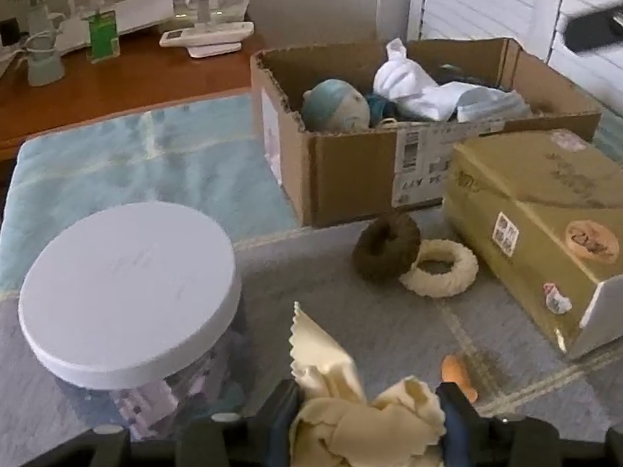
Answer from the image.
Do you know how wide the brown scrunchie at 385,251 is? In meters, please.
around 0.042 metres

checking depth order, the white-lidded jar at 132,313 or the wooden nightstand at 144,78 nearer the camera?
the white-lidded jar

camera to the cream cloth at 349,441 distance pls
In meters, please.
around 0.125 metres

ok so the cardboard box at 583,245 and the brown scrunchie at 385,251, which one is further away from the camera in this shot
the brown scrunchie

